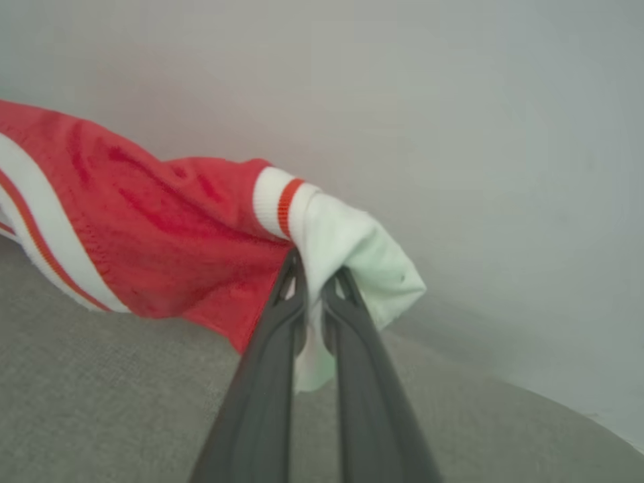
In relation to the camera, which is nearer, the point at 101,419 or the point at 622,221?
the point at 101,419

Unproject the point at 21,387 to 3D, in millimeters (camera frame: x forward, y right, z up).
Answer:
(158, -156, -76)

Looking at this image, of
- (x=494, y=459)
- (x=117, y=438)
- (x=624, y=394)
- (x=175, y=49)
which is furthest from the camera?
(x=624, y=394)

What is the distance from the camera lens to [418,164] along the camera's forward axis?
0.304 m

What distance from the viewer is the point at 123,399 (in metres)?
0.171

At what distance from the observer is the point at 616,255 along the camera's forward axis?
0.319 metres

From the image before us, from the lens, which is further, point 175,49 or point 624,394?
point 624,394

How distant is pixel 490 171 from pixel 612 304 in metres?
0.231

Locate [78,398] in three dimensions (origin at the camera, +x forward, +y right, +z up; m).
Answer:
(0.164, -0.128, -0.083)

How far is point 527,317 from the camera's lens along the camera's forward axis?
16.38 inches

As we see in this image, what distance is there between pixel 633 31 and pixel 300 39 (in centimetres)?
22.2

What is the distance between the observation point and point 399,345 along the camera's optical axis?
28.0cm

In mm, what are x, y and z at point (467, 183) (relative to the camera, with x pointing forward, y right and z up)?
(305, 134, 54)

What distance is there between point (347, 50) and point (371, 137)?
0.075 m

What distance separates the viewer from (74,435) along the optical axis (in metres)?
0.154

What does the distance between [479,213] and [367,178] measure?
0.115m

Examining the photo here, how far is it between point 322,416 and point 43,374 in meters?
0.156

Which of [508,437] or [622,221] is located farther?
[622,221]

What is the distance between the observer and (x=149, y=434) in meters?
0.165

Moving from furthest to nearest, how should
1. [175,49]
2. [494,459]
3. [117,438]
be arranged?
[175,49], [494,459], [117,438]

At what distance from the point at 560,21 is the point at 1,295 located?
38.8cm

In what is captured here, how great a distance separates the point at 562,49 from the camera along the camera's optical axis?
0.216 m

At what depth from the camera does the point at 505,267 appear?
36.6cm
